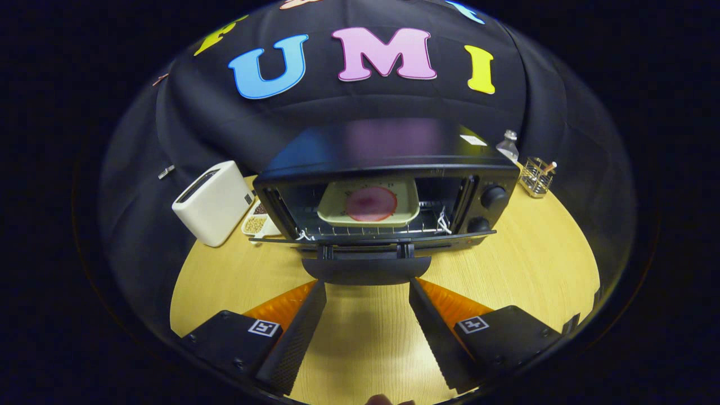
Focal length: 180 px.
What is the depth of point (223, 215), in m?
0.327
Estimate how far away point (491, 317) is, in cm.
6.2
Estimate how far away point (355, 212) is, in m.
0.270
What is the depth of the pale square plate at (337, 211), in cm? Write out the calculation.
True size ~ 15.2 cm
Edge pixels: (319, 202), (418, 202)
Size in the image = 418 - 319 = 99 px
Depth = focal length * true size / size in the image = 180 * 15.2 / 99 = 27.6 cm
